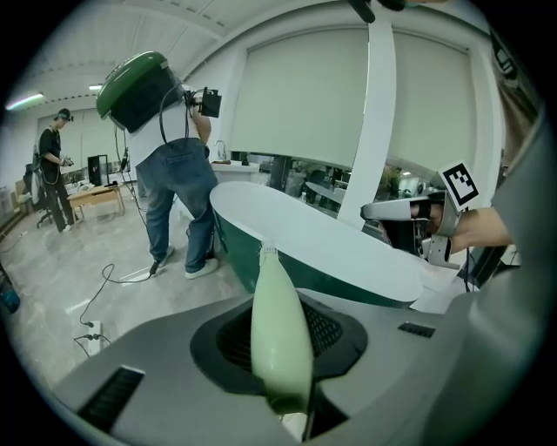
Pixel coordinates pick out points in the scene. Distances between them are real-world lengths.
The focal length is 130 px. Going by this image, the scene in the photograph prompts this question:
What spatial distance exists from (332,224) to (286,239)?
0.383 m

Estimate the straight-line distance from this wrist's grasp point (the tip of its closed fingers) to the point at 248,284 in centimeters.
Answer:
63.4

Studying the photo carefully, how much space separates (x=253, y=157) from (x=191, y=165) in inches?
58.63

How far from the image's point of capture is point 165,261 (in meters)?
0.918

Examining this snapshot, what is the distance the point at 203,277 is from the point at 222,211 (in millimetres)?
677

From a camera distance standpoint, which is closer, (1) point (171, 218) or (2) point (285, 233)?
(2) point (285, 233)

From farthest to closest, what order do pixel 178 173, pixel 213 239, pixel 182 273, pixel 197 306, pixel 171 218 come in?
pixel 171 218 → pixel 213 239 → pixel 182 273 → pixel 197 306 → pixel 178 173

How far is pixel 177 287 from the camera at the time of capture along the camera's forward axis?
0.767 meters

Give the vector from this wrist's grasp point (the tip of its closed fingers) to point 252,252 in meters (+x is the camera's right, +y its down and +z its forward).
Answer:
(-0.112, 0.060, 0.405)

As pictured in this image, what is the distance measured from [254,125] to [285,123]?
416 millimetres

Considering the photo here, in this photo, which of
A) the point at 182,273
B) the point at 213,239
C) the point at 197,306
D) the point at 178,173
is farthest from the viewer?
the point at 213,239

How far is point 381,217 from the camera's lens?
17.0 centimetres

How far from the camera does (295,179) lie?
2002mm

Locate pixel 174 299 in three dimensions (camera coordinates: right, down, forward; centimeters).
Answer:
(-70.8, 51.1, 68.0)

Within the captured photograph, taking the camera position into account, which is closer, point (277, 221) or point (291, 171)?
point (277, 221)

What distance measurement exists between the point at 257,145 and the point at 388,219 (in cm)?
154.5

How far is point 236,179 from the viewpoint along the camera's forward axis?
1.086m

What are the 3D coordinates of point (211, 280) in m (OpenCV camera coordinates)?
(-0.520, 0.437, 0.898)

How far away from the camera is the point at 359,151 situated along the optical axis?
766mm

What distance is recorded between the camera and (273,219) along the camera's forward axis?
41.80 inches

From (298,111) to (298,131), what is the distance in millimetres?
208

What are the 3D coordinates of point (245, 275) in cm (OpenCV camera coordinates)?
(-16.6, 26.1, 62.7)

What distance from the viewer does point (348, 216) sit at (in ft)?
3.067

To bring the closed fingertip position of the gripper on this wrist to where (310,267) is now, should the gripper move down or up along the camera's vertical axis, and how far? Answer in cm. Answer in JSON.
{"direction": "down", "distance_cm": 9.4}

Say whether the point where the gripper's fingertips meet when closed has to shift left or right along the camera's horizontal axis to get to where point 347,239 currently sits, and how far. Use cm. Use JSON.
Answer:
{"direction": "right", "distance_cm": 49.3}

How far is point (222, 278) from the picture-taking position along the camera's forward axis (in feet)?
3.098

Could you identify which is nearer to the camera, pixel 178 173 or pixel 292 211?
pixel 178 173
